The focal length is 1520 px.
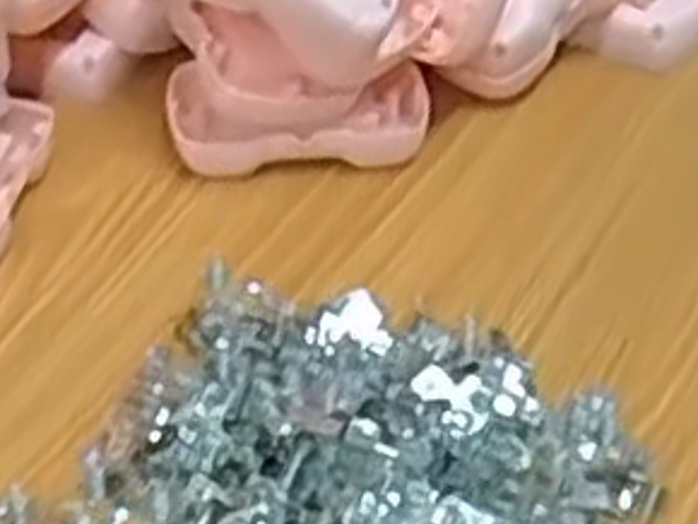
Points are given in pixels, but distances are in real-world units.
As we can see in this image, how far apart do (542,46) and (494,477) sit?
0.718 feet

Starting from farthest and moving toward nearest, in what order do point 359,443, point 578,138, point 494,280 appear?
point 578,138
point 494,280
point 359,443

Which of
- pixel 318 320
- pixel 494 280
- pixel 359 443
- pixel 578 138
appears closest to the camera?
pixel 359 443

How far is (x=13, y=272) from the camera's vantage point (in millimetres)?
483

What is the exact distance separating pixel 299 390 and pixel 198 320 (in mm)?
57

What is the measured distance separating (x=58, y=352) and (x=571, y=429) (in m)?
0.153

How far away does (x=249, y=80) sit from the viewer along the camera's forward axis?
1.704 feet

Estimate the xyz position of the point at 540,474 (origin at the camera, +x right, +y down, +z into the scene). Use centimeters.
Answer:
(4.9, 5.5, 40.1)

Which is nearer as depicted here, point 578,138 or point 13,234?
point 13,234

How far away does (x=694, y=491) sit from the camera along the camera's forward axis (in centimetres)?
41.1

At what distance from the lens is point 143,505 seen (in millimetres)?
398

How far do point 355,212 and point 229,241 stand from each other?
0.146 ft

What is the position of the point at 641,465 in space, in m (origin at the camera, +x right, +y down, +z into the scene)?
(0.077, 0.054, 0.417)

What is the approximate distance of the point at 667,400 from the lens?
43.9 cm

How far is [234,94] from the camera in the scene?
19.79 inches

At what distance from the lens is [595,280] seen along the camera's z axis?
0.482 m

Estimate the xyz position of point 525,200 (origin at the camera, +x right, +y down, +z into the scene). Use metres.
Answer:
(0.060, -0.021, 0.525)

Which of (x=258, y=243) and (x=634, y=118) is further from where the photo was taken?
(x=634, y=118)

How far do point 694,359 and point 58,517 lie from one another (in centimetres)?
18.8

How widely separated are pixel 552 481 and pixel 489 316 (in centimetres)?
8.5

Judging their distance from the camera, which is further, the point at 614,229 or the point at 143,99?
the point at 143,99

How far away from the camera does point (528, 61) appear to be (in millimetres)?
562

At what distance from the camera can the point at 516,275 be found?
0.488 m
